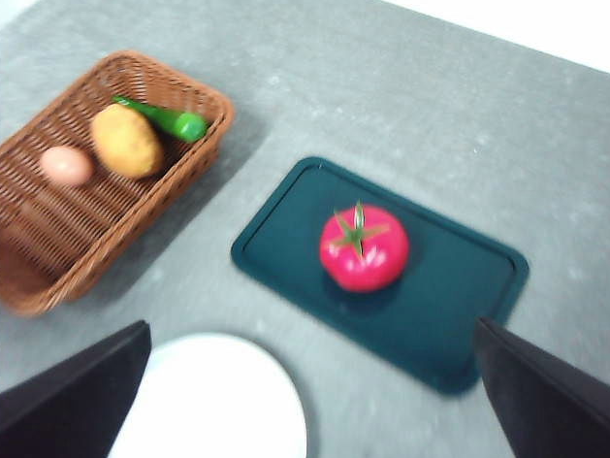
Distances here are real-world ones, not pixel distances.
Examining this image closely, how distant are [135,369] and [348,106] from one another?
1.559 ft

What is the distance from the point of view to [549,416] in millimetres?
88

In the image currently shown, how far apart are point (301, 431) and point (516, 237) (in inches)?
11.05

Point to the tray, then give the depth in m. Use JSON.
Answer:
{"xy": [449, 316], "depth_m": 0.408}

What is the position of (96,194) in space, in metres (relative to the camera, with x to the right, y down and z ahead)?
(-0.234, -0.039, 0.496)

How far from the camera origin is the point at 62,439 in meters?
0.087

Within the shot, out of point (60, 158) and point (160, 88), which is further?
point (160, 88)

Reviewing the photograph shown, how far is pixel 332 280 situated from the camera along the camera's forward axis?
1.421 ft

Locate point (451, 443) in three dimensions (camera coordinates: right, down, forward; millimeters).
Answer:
(122, 179, 364)

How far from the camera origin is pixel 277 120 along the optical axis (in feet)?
1.766

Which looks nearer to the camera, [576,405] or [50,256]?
[576,405]

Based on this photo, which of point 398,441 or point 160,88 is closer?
point 398,441

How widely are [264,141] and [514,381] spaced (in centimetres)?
45.9

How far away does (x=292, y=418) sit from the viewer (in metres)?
0.375

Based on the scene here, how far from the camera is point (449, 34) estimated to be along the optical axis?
580 mm

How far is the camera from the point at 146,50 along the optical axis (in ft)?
2.017

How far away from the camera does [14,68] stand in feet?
2.045

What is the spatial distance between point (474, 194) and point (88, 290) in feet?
1.366
